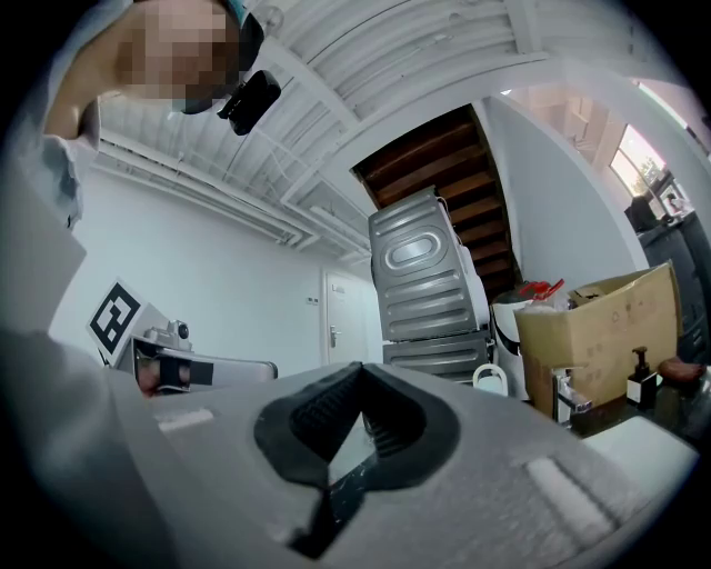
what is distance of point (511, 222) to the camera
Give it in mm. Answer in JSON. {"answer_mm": 1449}
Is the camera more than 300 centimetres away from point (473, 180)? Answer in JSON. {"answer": false}
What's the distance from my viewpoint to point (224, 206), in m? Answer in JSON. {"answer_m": 1.476}
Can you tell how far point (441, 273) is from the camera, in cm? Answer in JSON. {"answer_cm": 77.0}
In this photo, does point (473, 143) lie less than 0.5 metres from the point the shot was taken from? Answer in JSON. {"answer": false}
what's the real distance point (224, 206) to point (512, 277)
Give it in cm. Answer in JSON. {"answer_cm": 374.9}
